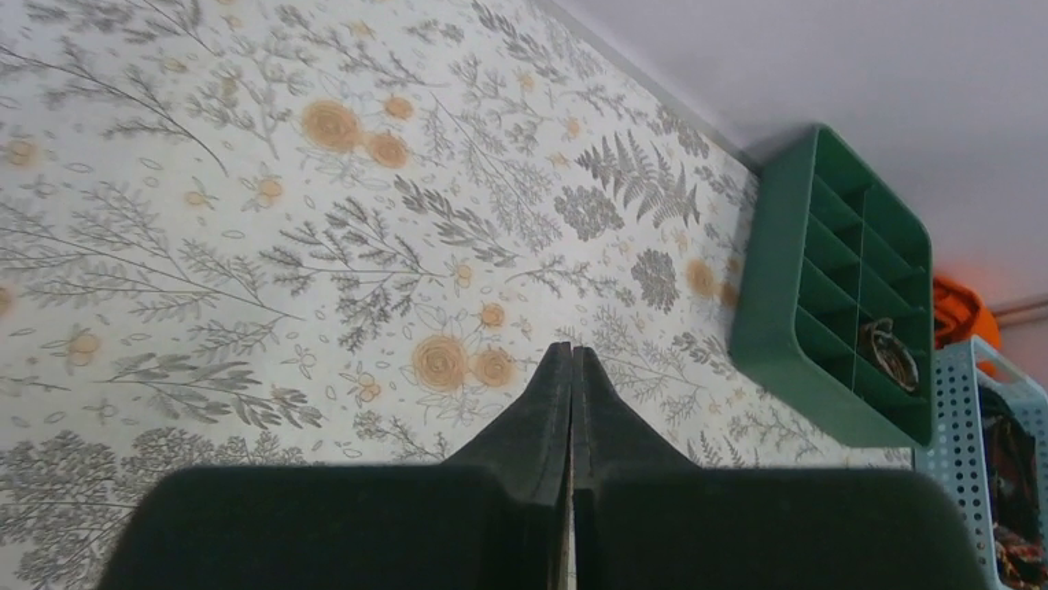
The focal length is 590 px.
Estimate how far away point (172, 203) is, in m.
0.338
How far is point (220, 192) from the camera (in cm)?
35.5
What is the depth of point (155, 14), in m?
0.363
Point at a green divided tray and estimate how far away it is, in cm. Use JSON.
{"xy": [789, 334], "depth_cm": 51.2}
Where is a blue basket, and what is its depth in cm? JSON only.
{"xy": [951, 460], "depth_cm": 68.2}
